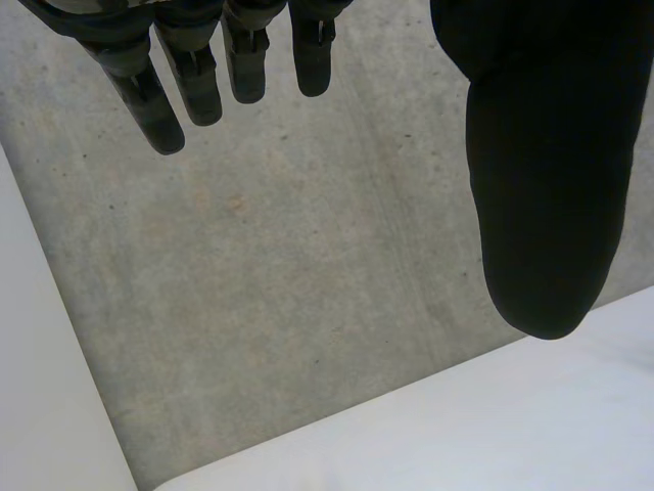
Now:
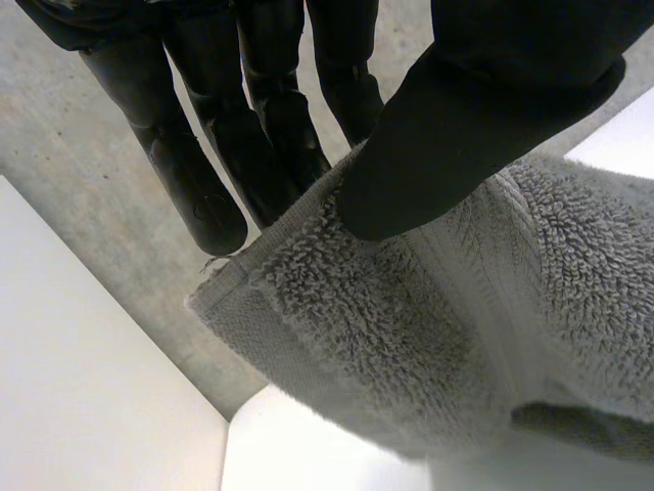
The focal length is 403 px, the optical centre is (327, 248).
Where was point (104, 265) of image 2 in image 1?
[77, 291]
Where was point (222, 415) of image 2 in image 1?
[137, 487]
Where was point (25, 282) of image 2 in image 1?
out of view
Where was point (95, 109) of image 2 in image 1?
[126, 144]
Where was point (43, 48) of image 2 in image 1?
[100, 78]
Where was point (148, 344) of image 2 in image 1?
[89, 386]
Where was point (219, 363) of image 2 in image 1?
[155, 428]
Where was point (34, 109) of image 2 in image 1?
[70, 128]
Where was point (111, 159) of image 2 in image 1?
[124, 192]
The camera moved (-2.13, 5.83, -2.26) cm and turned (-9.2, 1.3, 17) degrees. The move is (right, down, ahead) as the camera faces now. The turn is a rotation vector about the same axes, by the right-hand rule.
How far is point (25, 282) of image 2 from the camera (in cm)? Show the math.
Match in image 1: out of view, so can't triangulate
Estimated depth ≈ 51.8 cm
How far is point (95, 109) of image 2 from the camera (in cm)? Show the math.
Match in image 1: (126, 144)
Lens distortion: small
With the camera's turn undone = (126, 144) rotated by (9.2, -1.3, -17) degrees = (73, 141)
Disparity in y = 141 − 109 = 32 px
Pixels from centre = 141 − 248 = -107 px
Depth = (focal length × move down − pixels from centre × move ahead) ÷ disparity = (403 × 5.83 − (-107) × (-2.26)) ÷ 32 = (2349.49 − 241.82) ÷ 32 = 2107.67 ÷ 32 = 65.9 cm
